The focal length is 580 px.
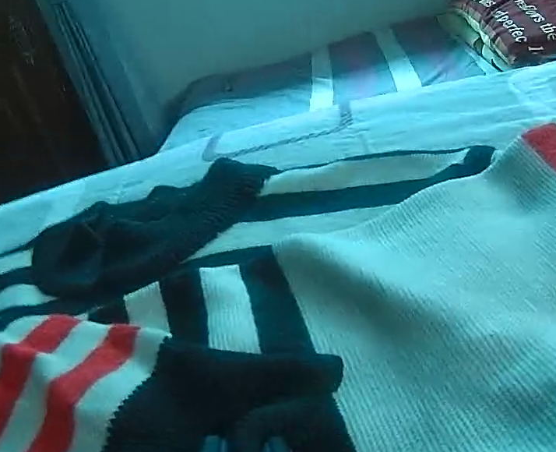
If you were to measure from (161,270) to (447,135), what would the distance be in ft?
0.601

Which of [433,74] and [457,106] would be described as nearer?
[457,106]

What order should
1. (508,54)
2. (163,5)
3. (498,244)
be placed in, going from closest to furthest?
(498,244)
(508,54)
(163,5)

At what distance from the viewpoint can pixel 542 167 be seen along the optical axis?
231 mm

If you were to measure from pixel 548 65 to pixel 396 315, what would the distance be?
29.6cm

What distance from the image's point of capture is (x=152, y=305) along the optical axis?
0.252 meters

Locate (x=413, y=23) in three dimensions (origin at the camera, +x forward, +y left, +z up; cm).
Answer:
(172.4, -42.6, 65.0)

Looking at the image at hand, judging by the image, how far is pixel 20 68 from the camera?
1859 mm

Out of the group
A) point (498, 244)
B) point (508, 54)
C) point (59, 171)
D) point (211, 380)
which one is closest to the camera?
point (211, 380)

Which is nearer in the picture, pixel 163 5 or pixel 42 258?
pixel 42 258

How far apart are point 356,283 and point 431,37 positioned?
153.6 centimetres

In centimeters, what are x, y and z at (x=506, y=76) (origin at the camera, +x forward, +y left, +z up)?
(39.2, -16.6, 11.4)

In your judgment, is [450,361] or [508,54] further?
[508,54]

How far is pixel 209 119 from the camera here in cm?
147.3

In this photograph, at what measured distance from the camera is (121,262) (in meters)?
0.302

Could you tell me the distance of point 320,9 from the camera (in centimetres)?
176.1

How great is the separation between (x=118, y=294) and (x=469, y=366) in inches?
7.40

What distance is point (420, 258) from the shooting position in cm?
21.8

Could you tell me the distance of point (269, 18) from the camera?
1.779m

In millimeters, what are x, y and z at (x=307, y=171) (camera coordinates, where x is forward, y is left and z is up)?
(322, -16, 30)

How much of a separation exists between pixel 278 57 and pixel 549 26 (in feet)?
3.118

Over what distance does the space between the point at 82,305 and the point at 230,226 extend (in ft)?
0.290

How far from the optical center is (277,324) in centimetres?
22.1
